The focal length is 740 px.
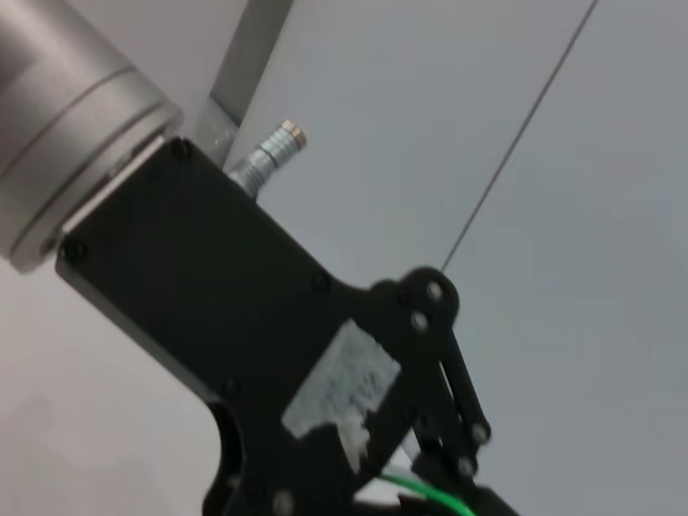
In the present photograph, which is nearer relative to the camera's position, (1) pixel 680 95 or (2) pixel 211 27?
(1) pixel 680 95

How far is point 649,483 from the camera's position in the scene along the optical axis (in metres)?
0.396

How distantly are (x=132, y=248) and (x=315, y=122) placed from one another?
0.604 metres

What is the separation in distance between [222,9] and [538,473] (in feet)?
1.783

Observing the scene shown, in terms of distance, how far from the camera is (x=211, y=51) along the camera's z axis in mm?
780

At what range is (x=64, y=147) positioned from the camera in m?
0.110

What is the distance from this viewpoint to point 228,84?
82.7 centimetres

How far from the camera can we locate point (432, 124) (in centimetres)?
56.7

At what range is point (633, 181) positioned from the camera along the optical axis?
42.5cm

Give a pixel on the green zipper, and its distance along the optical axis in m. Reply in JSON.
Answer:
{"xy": [443, 503], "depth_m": 0.123}

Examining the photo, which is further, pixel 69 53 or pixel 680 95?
pixel 680 95

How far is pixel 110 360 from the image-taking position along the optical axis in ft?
0.824

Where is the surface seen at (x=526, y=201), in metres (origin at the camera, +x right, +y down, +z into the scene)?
(0.118, -0.037, 0.484)

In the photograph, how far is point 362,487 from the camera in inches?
4.71

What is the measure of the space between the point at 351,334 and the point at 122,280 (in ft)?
0.124

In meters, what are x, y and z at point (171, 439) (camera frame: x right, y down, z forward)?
(-0.053, 0.056, 0.231)

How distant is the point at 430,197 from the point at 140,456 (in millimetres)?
376

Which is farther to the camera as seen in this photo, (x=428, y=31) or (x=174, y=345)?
(x=428, y=31)
